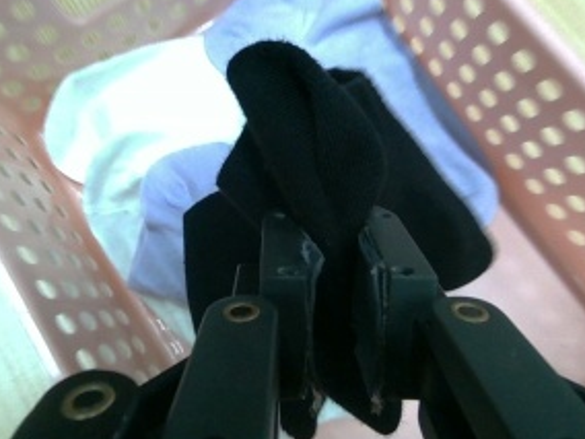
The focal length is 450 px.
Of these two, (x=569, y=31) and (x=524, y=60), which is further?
(x=569, y=31)

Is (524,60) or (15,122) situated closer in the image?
(524,60)

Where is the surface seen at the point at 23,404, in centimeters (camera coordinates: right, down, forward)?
(-13.4, 9.2, 22.1)

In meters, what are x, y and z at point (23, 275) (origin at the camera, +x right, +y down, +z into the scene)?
(-0.093, 0.019, 0.154)

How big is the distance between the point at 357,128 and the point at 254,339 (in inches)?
2.16

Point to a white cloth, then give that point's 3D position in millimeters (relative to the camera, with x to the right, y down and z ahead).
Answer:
(130, 112), at (-86, -57, 236)

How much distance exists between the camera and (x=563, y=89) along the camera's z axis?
0.165m

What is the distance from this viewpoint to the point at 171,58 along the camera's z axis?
24.5 cm

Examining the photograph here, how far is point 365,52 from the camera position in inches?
9.32

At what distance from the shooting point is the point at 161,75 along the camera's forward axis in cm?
24.3

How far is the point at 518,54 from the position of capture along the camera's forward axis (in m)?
0.174

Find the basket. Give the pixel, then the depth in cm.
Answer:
[573,153], 17.9 cm

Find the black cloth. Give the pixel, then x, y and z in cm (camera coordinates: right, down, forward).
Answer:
(316, 143), at (0.5, -1.7, 10.0)

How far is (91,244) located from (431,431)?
194 mm

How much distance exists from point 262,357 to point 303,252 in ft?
0.101

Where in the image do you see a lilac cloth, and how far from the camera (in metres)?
(305,19), 0.244 metres

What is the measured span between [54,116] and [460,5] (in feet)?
0.653

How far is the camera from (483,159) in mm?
228

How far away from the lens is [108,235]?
0.220 meters

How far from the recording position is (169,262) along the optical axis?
210 mm

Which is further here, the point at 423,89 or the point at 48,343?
the point at 423,89
